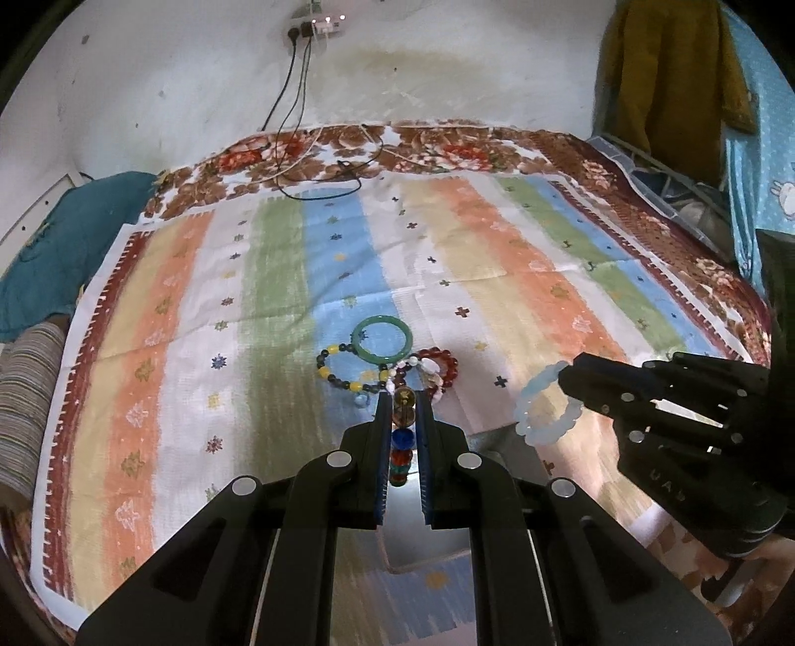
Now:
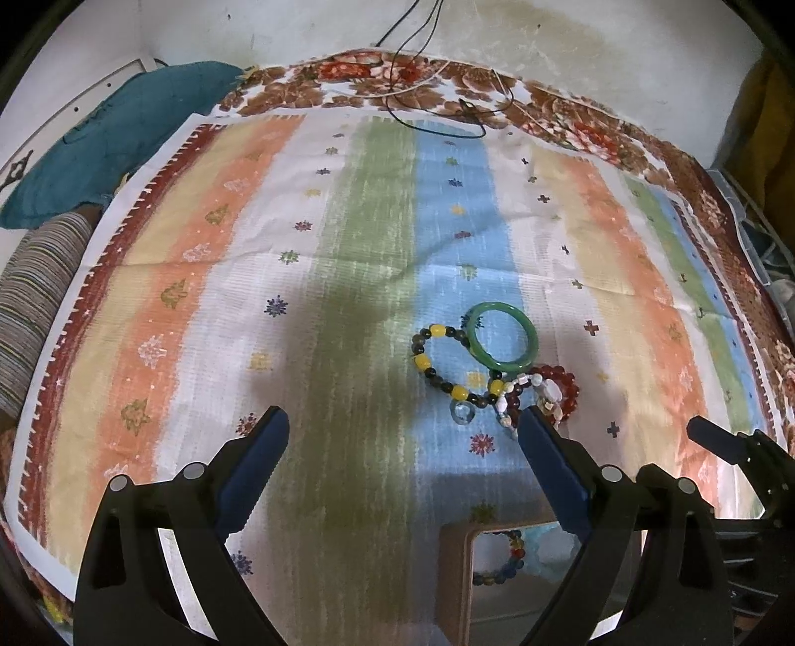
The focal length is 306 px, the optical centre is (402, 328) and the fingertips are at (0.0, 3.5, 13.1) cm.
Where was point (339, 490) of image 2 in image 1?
[282, 473]
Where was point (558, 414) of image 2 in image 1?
[439, 383]
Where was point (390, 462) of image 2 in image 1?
[314, 445]
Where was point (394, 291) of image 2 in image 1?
[298, 331]
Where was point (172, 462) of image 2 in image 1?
[165, 489]
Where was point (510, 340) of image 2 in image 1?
[391, 341]
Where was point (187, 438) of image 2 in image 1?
[174, 469]
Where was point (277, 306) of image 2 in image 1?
[219, 361]
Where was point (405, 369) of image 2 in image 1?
[314, 381]
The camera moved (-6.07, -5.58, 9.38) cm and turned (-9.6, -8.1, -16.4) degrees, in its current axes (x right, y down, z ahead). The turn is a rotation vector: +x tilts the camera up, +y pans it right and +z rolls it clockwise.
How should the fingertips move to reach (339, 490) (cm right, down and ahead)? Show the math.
Same point in image 1: (282, 473)
Lens distortion: noticeable, but triangulation still works here
With the camera's turn undone = (282, 473) rotated by (9.6, 8.1, 16.4) degrees = (309, 380)
Disparity in y = 380 - 490 = -110 px
Pixels from centre = 380 - 328 = 52 px
Depth = (focal length × move down - pixels from centre × move ahead) / disparity = (306 × (-5.58) - 52 × 9.38) / (-110) = (-1707.48 - 487.76) / (-110) = -2195.24 / (-110) = 20.0 cm
Right of the camera ≈ -4.7 cm
Down from the camera ≈ 12.0 cm
Offset = (right, down, depth) - fingertips = (-4.7, 12.0, 20.0) - (0.0, 3.5, 13.1) = (-4.7, 8.5, 6.9) cm
Would the fingertips close on that exact spot? no
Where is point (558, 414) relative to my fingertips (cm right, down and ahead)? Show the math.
Same point in image 1: (439, 383)
Lens distortion: too large to triangulate
Estimated depth ≈ 23.7 cm
Right of the camera ≈ 13.7 cm
Down from the camera ≈ 7.6 cm
Offset = (right, down, depth) - fingertips = (13.7, 7.6, 23.7) - (0.0, 3.5, 13.1) = (13.7, 4.1, 10.6) cm
Would the fingertips close on that exact spot? no
